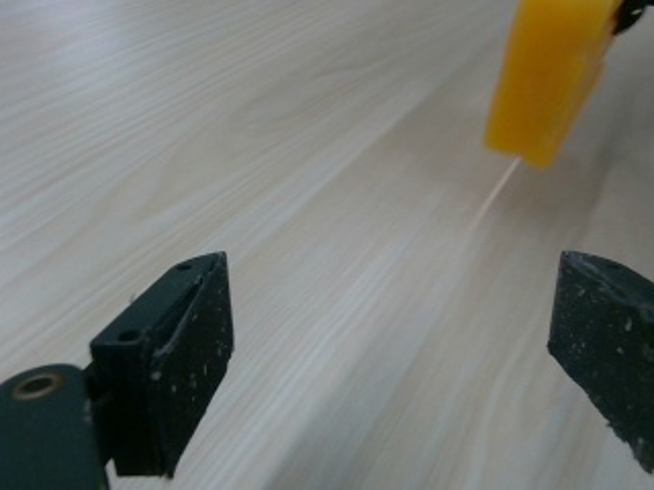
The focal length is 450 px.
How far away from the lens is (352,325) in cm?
17.1

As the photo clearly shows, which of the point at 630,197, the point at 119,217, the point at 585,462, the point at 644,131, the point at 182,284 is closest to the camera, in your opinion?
the point at 182,284

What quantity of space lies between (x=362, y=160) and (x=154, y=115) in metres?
0.123

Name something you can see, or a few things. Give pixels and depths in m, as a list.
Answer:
- yellow-orange rectangular block (548, 78): 0.173 m
- pale wood-grain tabletop (178, 131): 0.251 m

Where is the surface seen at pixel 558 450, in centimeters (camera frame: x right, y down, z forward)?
(7.8, 6.9, 14.2)

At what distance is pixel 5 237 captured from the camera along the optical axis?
19.3 cm

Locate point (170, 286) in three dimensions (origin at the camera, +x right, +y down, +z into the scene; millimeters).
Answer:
(-28, 7, 81)

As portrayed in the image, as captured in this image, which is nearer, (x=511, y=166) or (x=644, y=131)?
(x=511, y=166)

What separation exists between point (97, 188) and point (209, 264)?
15.7cm

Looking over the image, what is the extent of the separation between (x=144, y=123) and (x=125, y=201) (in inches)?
2.52

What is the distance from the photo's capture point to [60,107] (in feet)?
0.853

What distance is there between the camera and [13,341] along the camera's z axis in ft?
0.532

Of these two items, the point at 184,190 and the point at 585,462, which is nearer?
the point at 585,462

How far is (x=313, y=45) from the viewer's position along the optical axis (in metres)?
0.335

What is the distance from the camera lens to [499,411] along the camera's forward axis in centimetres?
15.0

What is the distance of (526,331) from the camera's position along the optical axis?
17.3 cm

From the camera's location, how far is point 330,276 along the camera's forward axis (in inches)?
7.36

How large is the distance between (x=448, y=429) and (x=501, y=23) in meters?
0.388
